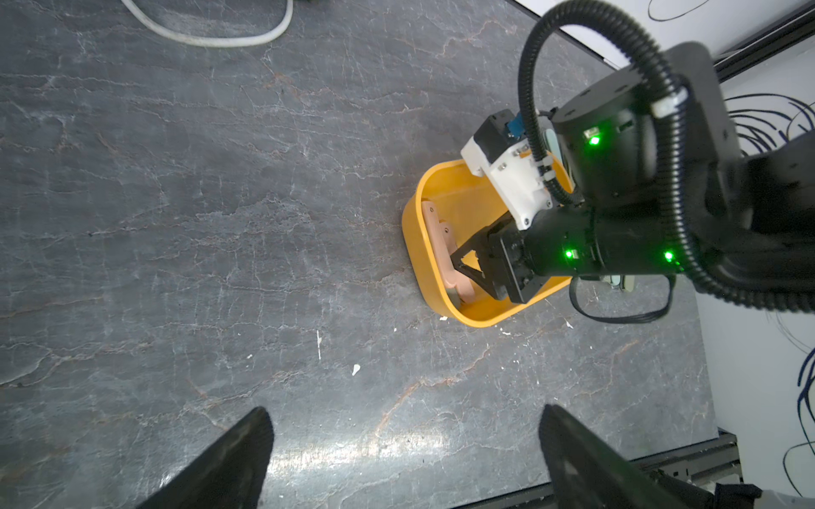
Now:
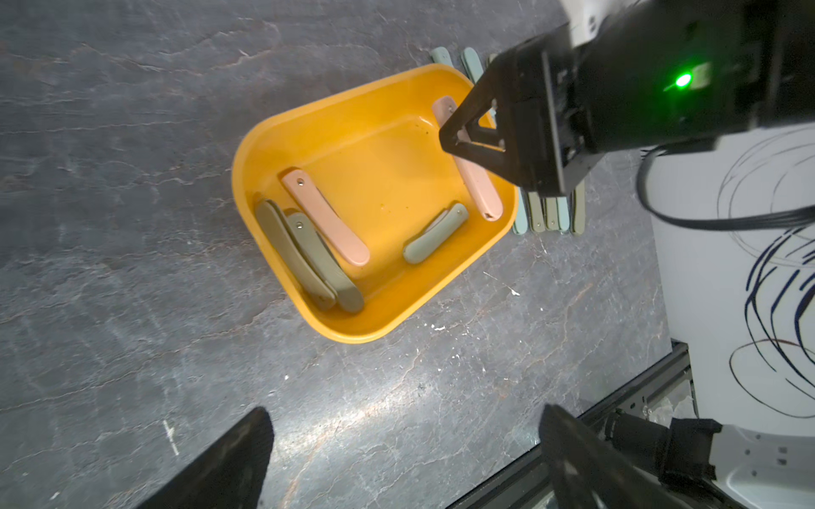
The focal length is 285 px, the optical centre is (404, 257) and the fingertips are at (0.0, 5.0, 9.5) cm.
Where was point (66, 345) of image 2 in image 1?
[278, 259]
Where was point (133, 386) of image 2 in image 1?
[306, 299]
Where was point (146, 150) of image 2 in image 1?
[344, 152]
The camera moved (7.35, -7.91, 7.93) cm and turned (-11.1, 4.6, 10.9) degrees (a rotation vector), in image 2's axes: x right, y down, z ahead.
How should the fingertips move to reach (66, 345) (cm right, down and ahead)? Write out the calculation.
Same point in image 1: (278, 259)
Lens distortion: small
Corrected for the turn = (278, 259) rotated by (11.1, -4.6, -10.9) degrees = (246, 230)
Parallax in x = 246 − 66 = 180 px
Pixels from centre = 246 − 404 = -158 px
Depth = (focal length × move right − pixels from centre × move ahead) / parallax = (285 × 7.35 − (-158) × 7.93) / 180 = (2094.75 − (-1252.94)) / 180 = 3347.69 / 180 = 18.6 cm
Right of the camera ≈ -22.2 cm
Down from the camera ≈ 5.4 cm
Offset = (right, down, depth) − fingertips = (-22.2, 5.4, 18.6) − (0.0, 5.0, 9.5) = (-22.2, 0.4, 9.1) cm
Between the fingers? no
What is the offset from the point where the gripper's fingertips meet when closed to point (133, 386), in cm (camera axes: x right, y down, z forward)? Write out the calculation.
Same point in image 1: (306, 299)
Lens distortion: small
Corrected for the turn = (306, 299) rotated by (11.1, -4.6, -10.9) degrees = (286, 264)
Parallax in x = 286 − 133 = 153 px
Pixels from centre = 286 − 404 = -118 px
Depth = (focal length × move right − pixels from centre × move ahead) / parallax = (285 × 7.35 − (-118) × 7.93) / 153 = (2094.75 − (-935.74)) / 153 = 3030.49 / 153 = 19.8 cm
Right of the camera ≈ -18.9 cm
Down from the camera ≈ 8.4 cm
Offset = (right, down, depth) − fingertips = (-18.9, 8.4, 19.8) − (0.0, 5.0, 9.5) = (-18.9, 3.4, 10.3) cm
Between the fingers? no
